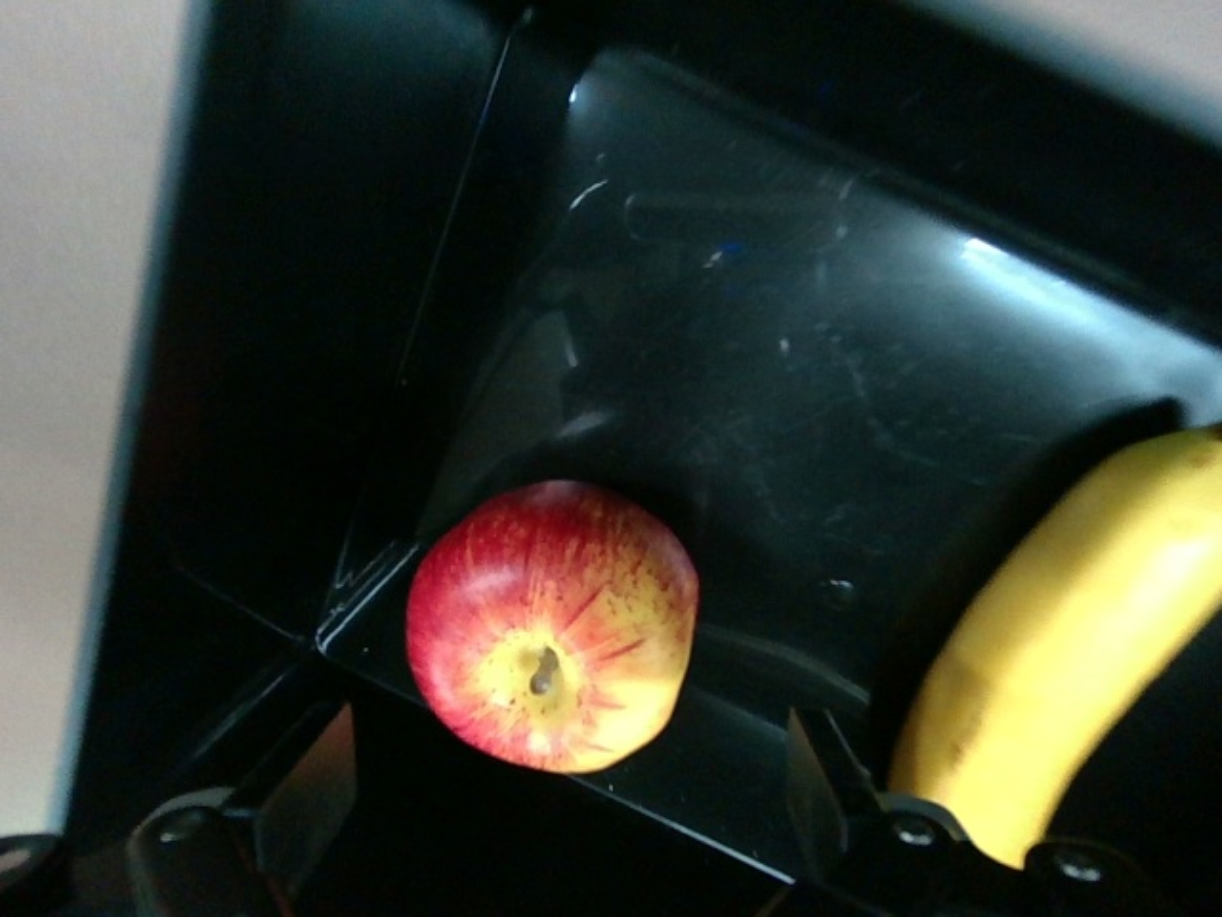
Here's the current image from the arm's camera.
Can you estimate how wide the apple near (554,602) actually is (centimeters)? 6.9 cm
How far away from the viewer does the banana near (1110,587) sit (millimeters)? 172 mm
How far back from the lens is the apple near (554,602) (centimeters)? 16.7 cm
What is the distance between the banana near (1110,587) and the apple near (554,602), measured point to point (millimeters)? 130 mm
